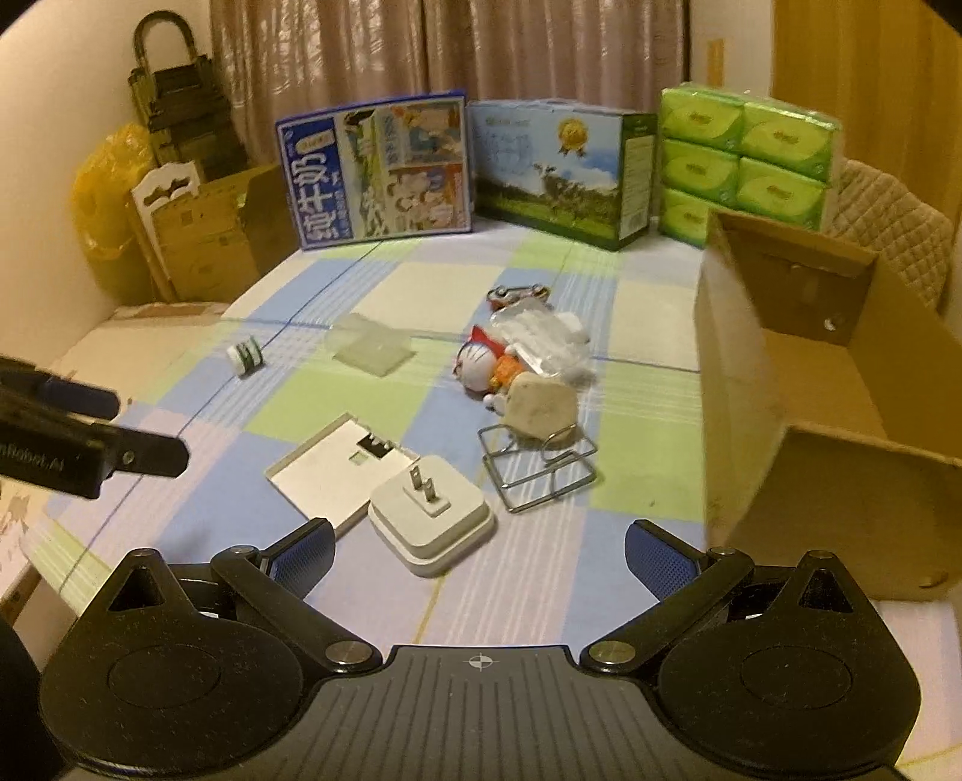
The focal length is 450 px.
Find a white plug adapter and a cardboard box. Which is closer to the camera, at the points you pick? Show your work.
White plug adapter: at (428, 510), depth ≈ 25.3 cm
Cardboard box: at (569, 169), depth ≈ 54.6 cm
Depths: 25.3 < 54.6
Closer to the camera: white plug adapter
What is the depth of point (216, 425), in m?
0.37
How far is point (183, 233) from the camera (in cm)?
107.2
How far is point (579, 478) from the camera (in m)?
0.30
